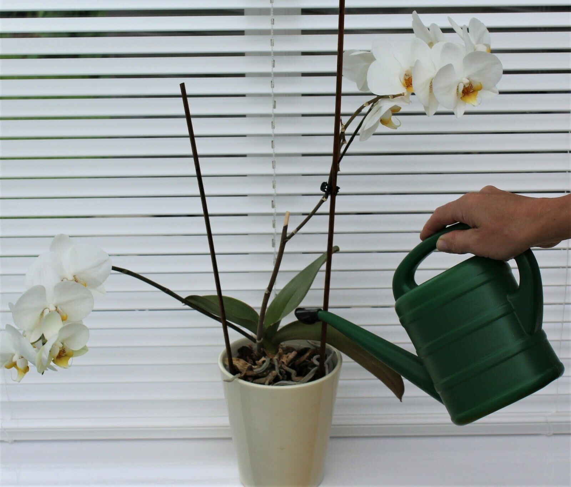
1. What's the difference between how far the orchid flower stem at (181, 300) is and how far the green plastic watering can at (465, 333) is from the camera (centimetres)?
14.3
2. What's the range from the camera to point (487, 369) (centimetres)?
80.0
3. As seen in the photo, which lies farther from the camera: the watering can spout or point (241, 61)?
point (241, 61)
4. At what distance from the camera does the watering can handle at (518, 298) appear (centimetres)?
80.9
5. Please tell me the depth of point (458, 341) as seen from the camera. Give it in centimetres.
80.9
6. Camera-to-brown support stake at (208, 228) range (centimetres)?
91.5
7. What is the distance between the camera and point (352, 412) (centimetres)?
116.2
